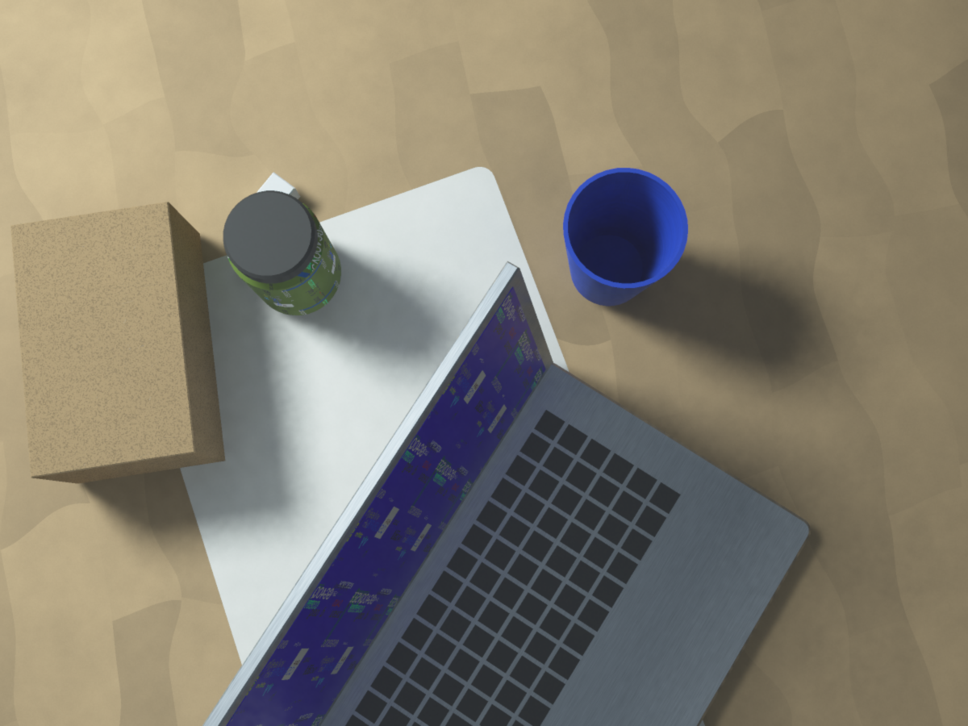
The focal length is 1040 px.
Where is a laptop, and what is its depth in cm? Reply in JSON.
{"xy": [521, 561], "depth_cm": 72.1}
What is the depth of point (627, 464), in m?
0.732
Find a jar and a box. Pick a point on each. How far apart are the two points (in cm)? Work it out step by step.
Jar: pixel (281, 252), depth ≈ 66.3 cm
Box: pixel (115, 344), depth ≈ 68.4 cm
Difference in the image plane ≈ 12.7 cm
Depth difference = 68.4 − 66.3 = 2.1 cm
Total distance = √(difference in the image plane² + depth difference²) = √(12.7² + 2.1²) = 12.9 cm
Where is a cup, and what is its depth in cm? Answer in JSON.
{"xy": [623, 234], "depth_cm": 76.2}
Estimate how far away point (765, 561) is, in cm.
72.1
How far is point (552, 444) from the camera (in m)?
0.736
